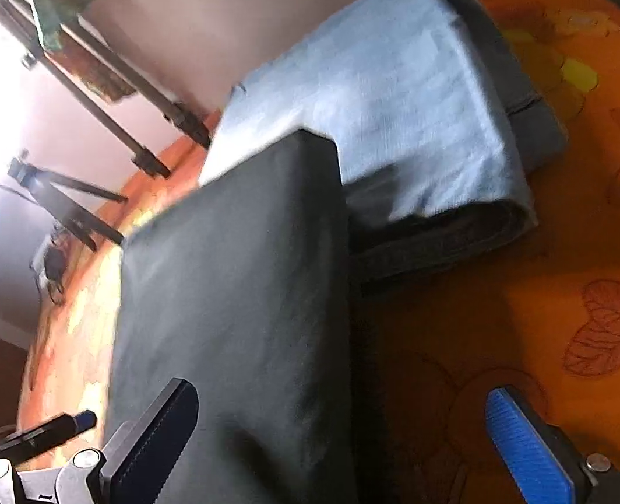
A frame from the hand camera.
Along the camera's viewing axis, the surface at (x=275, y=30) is 35.0 cm out.
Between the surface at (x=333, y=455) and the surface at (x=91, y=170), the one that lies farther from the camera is the surface at (x=91, y=170).
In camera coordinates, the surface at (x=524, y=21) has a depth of 21.6 cm.
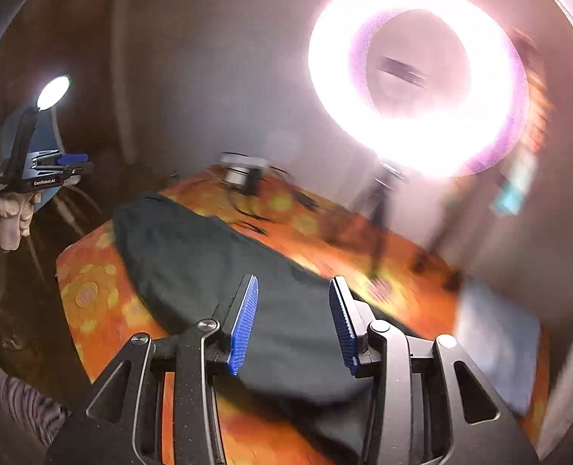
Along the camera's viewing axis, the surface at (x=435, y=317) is 34.2 cm out.
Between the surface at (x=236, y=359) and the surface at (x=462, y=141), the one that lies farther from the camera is the surface at (x=462, y=141).
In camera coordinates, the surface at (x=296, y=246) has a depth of 45.5 cm.
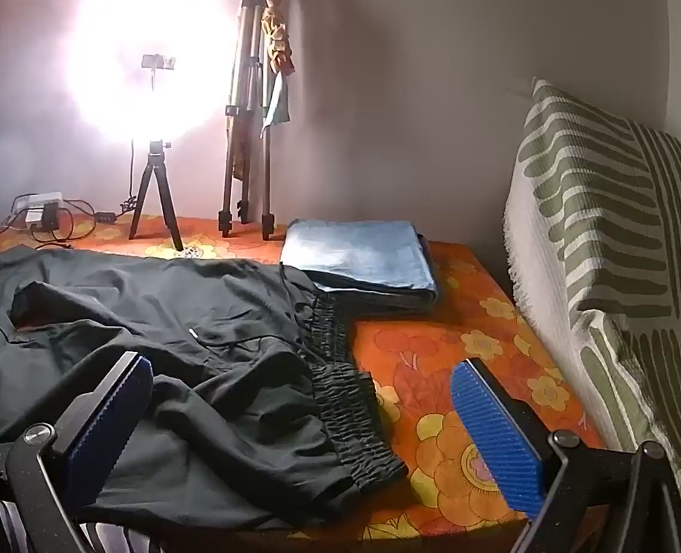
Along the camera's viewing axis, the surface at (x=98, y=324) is 34.6 cm out.
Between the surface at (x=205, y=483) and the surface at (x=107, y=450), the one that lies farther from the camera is the surface at (x=205, y=483).
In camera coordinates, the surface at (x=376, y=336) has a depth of 48.2 cm.
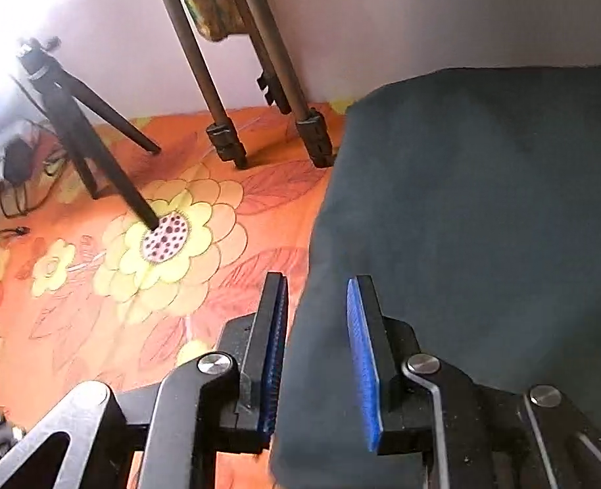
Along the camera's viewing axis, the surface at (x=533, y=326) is 15.1 cm out.
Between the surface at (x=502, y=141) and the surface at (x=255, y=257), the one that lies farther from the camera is the surface at (x=255, y=257).
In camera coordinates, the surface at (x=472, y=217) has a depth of 19.3 cm.
